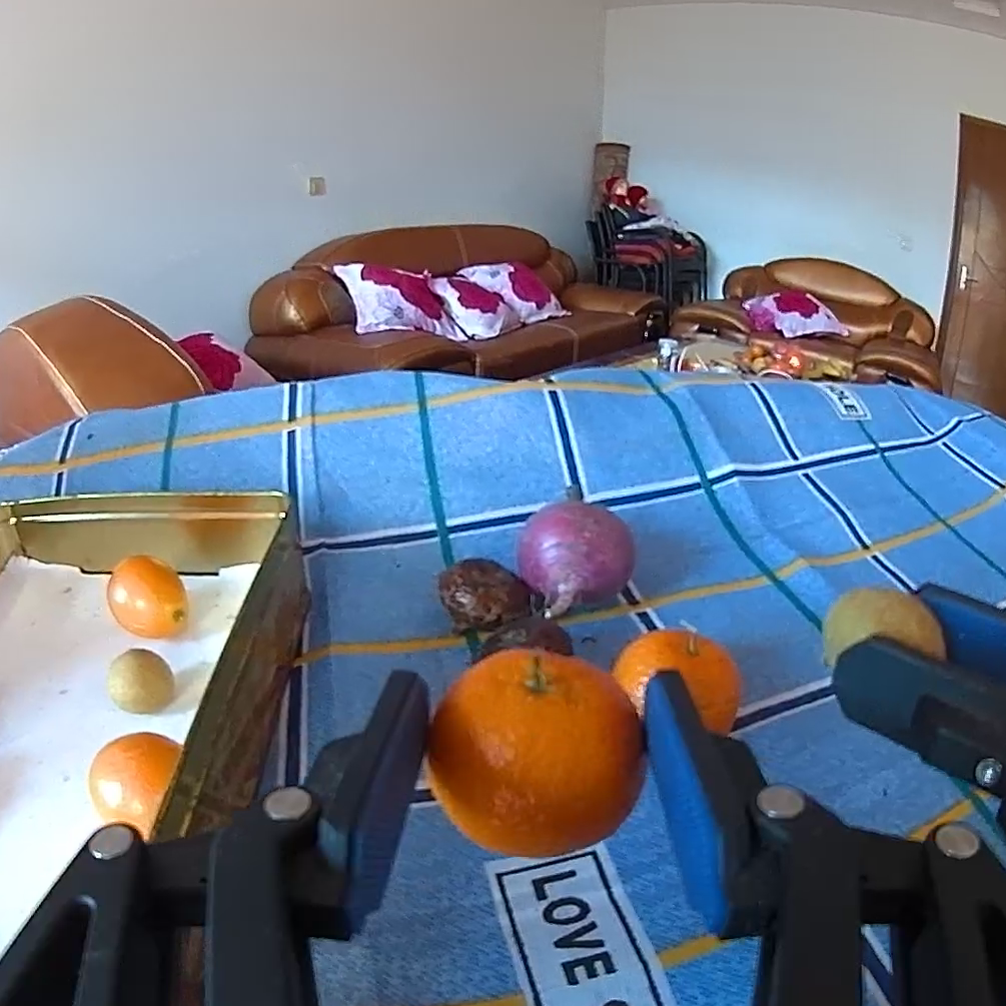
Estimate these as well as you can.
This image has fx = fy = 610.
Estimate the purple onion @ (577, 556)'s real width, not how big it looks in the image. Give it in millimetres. A grasp on the purple onion @ (577, 556) requires a jaw opening of about 51 millimetres.
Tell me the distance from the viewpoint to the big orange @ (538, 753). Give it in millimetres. Relative to the camera, the big orange @ (538, 753) sits at a depth of 104 millimetres.
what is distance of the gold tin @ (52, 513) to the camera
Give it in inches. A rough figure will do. In camera coordinates, the gold tin @ (52, 513) has a depth of 10 inches.
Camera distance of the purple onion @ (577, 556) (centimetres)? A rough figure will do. From where the picture was taken, the purple onion @ (577, 556) is about 25 centimetres away.
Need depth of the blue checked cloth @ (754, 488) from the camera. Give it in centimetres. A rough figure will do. The camera is separated from the blue checked cloth @ (754, 488) by 35 centimetres.
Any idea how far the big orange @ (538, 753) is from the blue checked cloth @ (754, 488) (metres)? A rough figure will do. A straight line from the big orange @ (538, 753) to the blue checked cloth @ (754, 488) would be 0.29 metres long.
